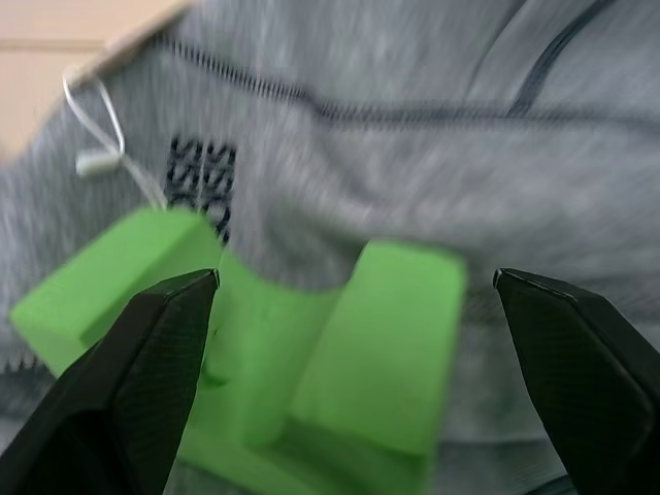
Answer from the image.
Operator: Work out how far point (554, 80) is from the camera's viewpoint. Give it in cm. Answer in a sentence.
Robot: Point (554, 80) sits about 11.6 centimetres away.
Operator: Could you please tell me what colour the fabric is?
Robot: Grey
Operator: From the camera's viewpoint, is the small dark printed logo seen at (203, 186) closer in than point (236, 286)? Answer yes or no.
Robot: no
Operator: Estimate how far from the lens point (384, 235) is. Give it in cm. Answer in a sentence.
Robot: The camera is 11.1 centimetres from point (384, 235).
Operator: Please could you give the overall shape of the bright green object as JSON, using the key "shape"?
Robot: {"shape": "blocky U shape"}
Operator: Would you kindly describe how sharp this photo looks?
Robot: The photo is rather soft and blurry, with much of the scene out of focus.
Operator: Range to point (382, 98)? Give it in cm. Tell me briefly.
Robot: Depth: 13.0 centimetres.
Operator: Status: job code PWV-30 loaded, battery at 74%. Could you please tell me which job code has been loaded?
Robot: The loaded job code is PWV-30.
